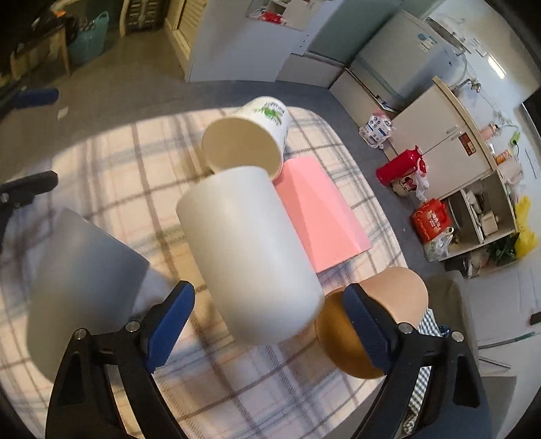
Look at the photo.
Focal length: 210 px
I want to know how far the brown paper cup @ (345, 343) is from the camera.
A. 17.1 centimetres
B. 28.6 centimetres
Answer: A
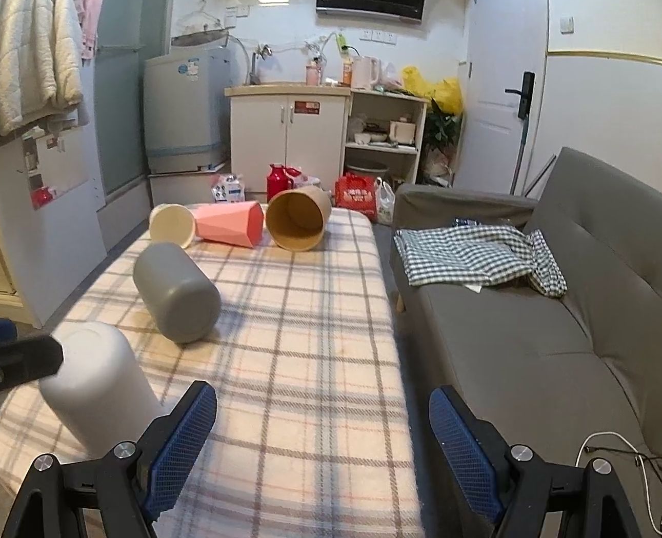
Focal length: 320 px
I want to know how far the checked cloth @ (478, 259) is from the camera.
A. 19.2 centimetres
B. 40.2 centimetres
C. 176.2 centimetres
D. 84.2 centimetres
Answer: D
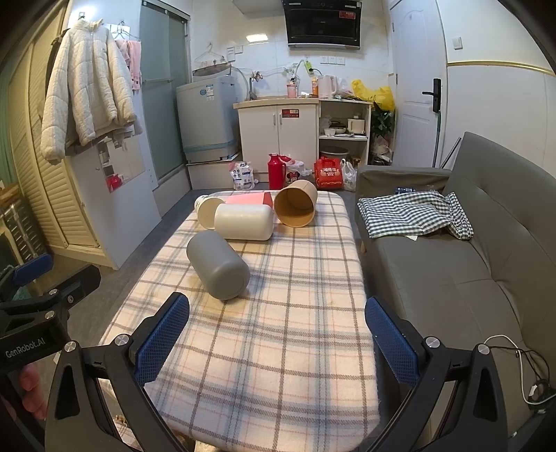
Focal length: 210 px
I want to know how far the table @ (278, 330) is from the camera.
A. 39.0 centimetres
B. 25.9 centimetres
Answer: B
